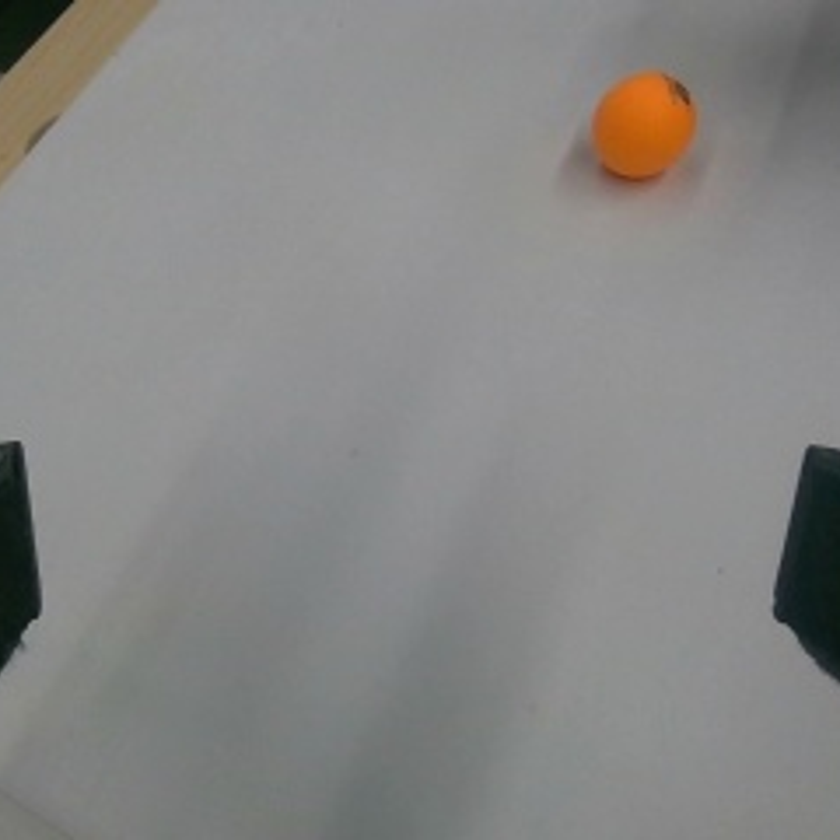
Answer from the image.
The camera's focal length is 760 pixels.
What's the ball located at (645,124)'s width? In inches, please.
Somewhere near 1.5in.
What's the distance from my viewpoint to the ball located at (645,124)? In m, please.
Its depth is about 0.297m.
